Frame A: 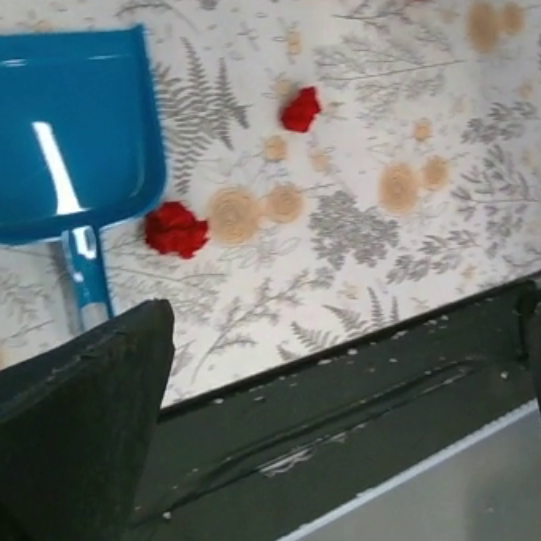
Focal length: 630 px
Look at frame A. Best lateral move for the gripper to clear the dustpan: right.
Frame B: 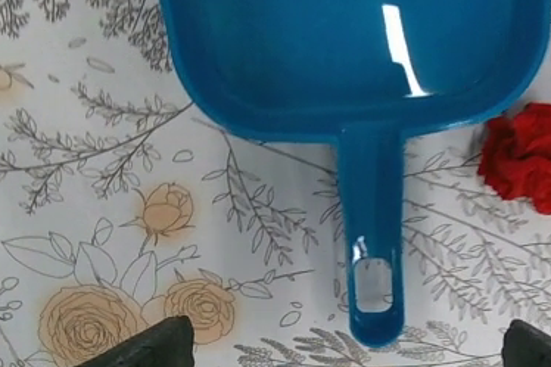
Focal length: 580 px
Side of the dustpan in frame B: right.
